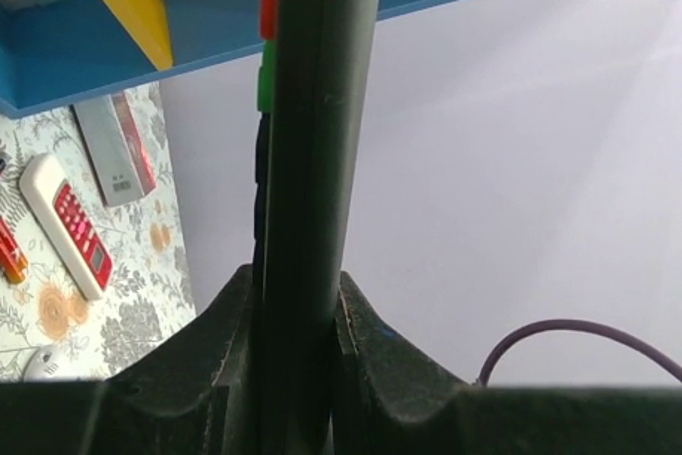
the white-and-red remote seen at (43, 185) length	12.9 cm
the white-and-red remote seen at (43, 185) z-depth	46.3 cm
